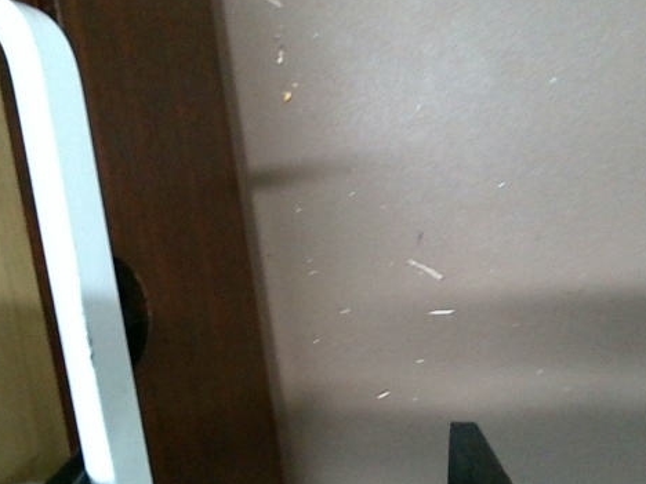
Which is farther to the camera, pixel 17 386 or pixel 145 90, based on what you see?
pixel 145 90

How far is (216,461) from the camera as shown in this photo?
0.664 feet

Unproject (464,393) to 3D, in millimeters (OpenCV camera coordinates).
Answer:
(66, 71, 247)

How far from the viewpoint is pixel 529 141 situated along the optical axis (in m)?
0.23

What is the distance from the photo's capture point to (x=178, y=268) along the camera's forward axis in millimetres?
195

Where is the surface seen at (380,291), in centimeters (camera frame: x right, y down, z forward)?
(2.7, 2.4, 25.4)

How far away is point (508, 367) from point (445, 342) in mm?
30

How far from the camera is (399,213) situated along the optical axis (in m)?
0.25

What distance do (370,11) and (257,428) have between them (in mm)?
195

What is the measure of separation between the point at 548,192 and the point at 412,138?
62 mm

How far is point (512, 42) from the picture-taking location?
0.22m

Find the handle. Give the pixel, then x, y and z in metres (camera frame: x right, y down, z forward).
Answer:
(50, 230), at (-0.060, -0.002, 0.117)

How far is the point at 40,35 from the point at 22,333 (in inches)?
2.79

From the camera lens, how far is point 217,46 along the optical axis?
0.26 m

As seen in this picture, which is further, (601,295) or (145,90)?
(601,295)

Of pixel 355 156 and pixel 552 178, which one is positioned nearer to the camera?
pixel 552 178

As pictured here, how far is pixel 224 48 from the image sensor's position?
0.26m

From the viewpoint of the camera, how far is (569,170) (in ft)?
0.73
